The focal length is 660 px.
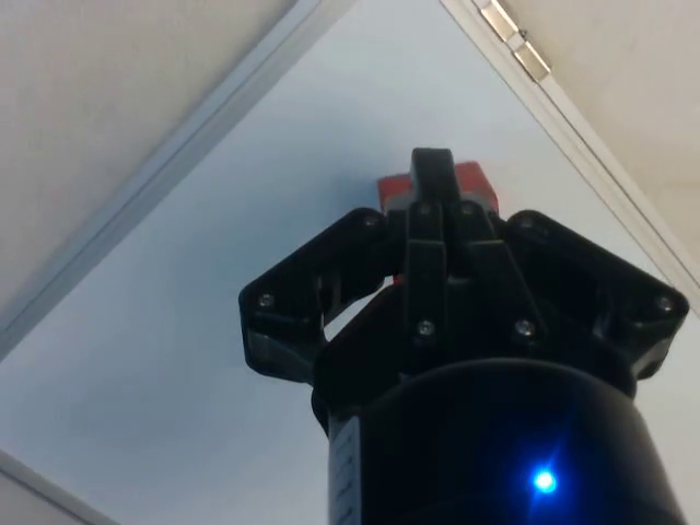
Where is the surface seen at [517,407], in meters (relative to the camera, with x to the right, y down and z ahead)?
(0.027, 0.022, 0.110)

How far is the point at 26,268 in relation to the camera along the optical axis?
356 mm

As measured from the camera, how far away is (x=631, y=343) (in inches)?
5.96

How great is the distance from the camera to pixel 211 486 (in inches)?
17.20

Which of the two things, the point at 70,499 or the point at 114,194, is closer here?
the point at 114,194

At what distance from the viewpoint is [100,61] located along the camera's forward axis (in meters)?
0.306

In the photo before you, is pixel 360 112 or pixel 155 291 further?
pixel 155 291

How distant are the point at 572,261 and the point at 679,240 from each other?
0.213 meters

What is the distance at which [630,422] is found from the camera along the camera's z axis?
115 millimetres

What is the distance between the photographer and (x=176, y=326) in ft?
1.227

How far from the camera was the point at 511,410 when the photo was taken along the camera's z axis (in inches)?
4.32

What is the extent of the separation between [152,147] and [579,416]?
0.266 metres

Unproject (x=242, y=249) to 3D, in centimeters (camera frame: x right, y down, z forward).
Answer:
(-5.8, -1.3, 35.0)

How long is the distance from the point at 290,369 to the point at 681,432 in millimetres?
333

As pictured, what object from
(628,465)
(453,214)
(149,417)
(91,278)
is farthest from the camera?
(149,417)

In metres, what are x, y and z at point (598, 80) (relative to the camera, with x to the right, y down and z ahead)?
(0.114, -0.090, 0.311)

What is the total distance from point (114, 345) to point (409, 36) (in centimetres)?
23.2

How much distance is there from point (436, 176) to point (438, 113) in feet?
0.396

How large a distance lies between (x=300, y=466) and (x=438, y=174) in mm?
276

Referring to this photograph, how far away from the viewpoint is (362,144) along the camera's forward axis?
32.2 cm

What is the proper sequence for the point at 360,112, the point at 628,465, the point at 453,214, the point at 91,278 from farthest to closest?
the point at 91,278
the point at 360,112
the point at 453,214
the point at 628,465

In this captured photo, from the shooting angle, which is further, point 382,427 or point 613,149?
point 613,149

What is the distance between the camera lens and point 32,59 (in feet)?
1.005
